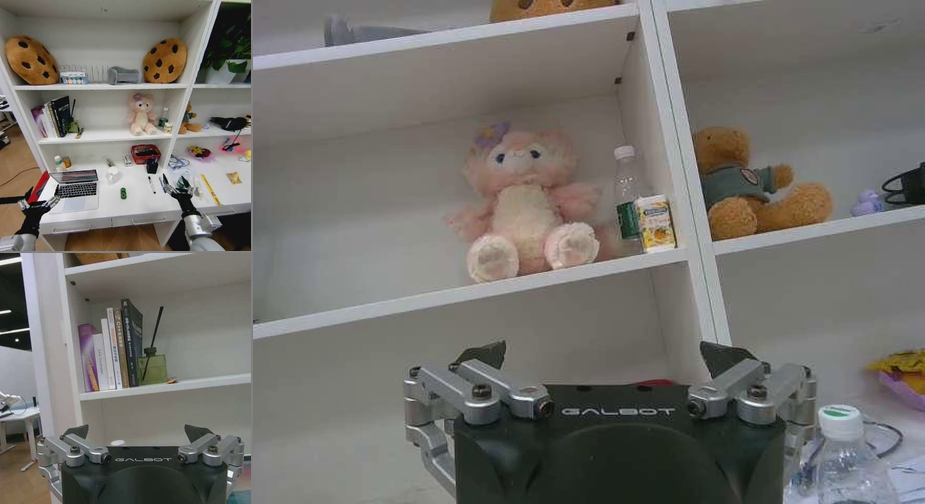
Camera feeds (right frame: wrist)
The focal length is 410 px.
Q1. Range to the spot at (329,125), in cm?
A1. 71.4 centimetres

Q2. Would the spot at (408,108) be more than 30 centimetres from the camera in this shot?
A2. yes

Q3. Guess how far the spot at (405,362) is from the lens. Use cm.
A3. 75.2 centimetres

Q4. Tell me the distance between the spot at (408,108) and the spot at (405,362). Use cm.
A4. 45.3 centimetres

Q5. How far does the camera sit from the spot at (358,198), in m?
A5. 0.763 metres

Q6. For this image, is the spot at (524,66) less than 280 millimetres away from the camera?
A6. no

